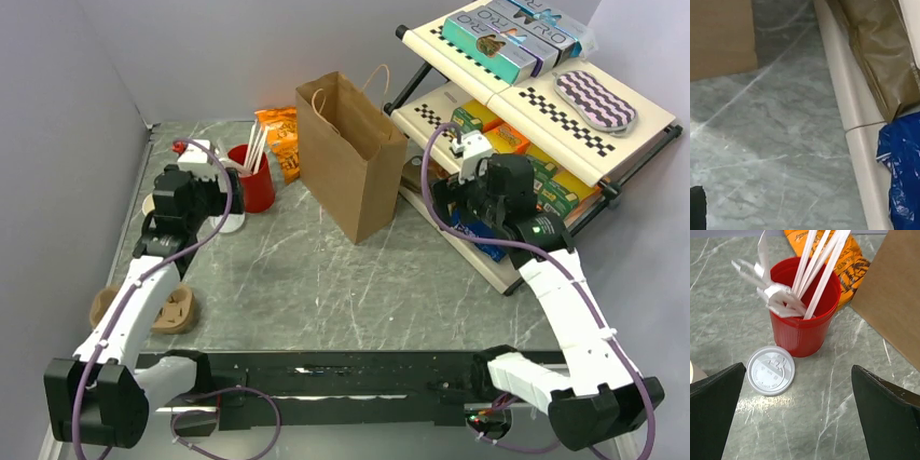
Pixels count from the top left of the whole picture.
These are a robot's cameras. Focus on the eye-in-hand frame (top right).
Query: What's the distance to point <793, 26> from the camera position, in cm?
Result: 44cm
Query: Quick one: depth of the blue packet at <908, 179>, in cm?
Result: 34cm
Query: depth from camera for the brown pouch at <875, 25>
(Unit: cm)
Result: 38cm
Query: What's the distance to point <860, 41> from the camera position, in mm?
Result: 388mm
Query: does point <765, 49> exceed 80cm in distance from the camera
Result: No
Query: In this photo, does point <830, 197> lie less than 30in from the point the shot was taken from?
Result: Yes
